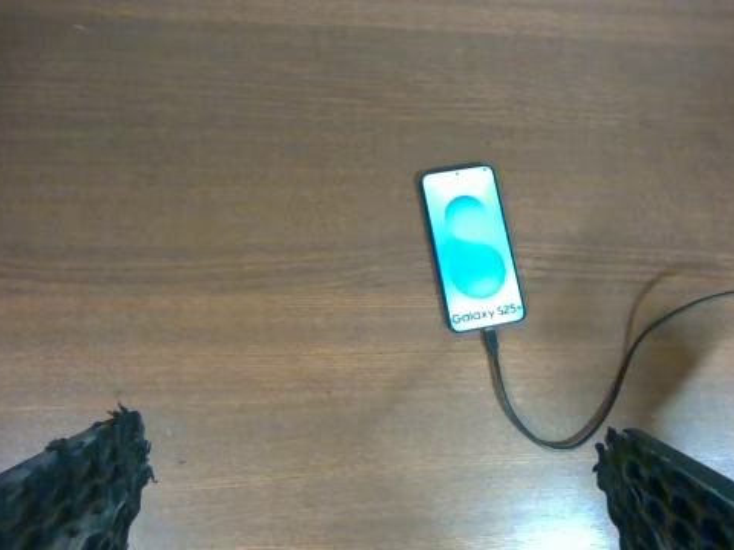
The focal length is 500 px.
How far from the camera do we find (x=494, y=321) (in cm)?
47.1

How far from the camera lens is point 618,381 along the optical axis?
478 mm

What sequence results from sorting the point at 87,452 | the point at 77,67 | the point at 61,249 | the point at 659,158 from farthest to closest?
the point at 659,158 > the point at 77,67 > the point at 61,249 > the point at 87,452

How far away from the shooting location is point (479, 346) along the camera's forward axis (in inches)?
18.60

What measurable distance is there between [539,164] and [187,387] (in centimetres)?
40.6

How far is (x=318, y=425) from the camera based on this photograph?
1.470 feet

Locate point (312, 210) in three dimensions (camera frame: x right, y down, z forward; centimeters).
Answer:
(-5.2, -6.3, 48.1)

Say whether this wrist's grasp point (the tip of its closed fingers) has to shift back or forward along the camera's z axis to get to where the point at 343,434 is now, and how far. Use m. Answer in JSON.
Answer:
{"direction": "forward", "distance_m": 0.353}

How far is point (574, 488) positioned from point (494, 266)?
222 mm

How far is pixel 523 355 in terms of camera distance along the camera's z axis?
47.5 centimetres

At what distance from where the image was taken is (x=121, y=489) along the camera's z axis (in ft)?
0.28

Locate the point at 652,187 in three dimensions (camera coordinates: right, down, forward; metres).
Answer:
(0.304, -0.094, 0.517)

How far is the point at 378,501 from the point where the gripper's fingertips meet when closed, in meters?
0.39

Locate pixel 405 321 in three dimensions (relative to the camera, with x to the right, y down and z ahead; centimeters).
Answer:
(3.7, 4.4, 47.0)

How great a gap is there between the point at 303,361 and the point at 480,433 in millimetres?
178

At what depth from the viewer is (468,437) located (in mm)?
457

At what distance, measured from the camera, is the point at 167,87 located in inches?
19.24

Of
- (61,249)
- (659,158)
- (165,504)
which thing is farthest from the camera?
(659,158)

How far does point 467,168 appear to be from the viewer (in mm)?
493

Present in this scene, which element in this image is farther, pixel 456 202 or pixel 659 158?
pixel 659 158

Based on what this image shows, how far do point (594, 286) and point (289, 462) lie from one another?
1.112 ft

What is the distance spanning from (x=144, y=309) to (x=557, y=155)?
0.43 meters

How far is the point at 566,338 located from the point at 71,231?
0.48 m

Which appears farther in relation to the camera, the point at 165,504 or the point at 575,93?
the point at 575,93

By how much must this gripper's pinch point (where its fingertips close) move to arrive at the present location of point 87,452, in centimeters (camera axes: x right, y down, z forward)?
(-4.5, -0.6, -1.7)

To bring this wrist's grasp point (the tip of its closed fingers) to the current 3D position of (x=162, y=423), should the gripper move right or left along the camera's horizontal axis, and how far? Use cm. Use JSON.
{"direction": "left", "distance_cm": 18.0}
